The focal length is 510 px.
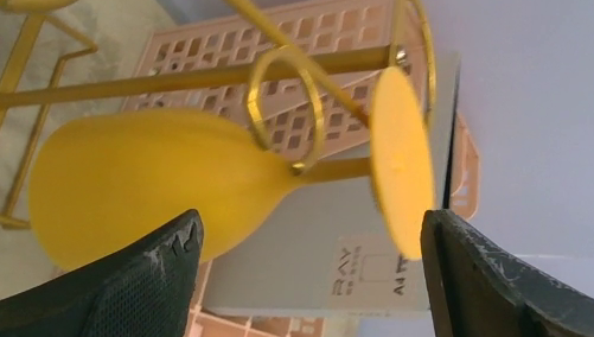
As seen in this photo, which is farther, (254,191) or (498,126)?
(498,126)

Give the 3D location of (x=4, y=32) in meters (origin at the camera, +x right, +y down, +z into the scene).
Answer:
(-0.227, -0.107, 0.413)

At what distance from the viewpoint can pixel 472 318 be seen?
4.06 inches

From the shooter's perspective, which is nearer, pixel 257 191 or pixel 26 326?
pixel 26 326

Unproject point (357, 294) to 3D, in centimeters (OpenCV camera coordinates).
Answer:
(4.5, 9.2, 37.8)

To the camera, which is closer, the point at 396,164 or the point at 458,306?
the point at 458,306

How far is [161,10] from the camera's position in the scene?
55.1cm

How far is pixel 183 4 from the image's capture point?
560 millimetres

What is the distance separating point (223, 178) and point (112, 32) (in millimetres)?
347

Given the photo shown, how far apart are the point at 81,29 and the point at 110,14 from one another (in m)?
0.037

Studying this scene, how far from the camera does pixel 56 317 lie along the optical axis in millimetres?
77

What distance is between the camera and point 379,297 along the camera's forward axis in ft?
1.195

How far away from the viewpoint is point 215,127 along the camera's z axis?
0.226m

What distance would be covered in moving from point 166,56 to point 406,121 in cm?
37.1

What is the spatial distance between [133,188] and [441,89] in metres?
0.295

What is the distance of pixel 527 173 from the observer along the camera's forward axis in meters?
0.680

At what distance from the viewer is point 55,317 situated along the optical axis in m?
0.077

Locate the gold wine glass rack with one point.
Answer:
[135,86]
